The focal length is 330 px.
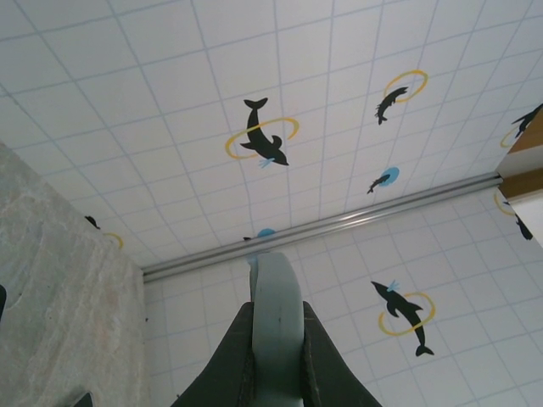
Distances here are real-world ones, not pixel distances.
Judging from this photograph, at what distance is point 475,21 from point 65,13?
0.536 metres

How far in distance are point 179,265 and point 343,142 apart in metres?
0.488

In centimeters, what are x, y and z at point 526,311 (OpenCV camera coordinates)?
(56.3, 23.4, 72.3)

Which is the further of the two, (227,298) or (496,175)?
(496,175)

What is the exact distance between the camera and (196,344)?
743 millimetres

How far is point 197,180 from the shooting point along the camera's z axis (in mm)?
606

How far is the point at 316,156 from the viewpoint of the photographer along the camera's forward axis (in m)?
0.640

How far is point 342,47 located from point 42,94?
0.391 m

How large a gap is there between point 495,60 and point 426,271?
18.27 inches

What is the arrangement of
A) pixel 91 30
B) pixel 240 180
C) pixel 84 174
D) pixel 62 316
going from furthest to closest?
pixel 240 180
pixel 84 174
pixel 62 316
pixel 91 30

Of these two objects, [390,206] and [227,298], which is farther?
[390,206]

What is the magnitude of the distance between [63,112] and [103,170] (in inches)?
4.71

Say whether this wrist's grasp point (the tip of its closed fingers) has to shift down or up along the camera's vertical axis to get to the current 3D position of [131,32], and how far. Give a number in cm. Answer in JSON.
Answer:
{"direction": "up", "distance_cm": 22.6}

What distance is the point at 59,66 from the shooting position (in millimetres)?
378

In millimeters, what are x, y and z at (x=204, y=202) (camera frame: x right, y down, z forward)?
(-133, -6, 667)

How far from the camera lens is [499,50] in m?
0.539

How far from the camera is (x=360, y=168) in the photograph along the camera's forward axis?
710 millimetres

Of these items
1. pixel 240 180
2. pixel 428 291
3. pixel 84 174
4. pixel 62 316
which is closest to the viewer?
pixel 62 316

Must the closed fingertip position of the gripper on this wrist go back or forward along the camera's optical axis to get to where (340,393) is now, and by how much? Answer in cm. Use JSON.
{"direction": "back", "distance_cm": 4.2}

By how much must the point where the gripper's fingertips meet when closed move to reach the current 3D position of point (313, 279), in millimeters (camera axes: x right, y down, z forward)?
(102, 146, 705)

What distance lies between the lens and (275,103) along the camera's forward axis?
509mm

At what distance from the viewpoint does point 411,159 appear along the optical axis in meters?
0.734

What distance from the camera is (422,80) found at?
0.548 m

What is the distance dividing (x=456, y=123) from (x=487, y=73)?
0.115 metres

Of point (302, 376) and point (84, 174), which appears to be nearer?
point (302, 376)

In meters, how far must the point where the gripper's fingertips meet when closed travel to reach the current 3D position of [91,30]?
0.395

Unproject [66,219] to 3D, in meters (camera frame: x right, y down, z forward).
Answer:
(-0.315, 0.022, 0.509)
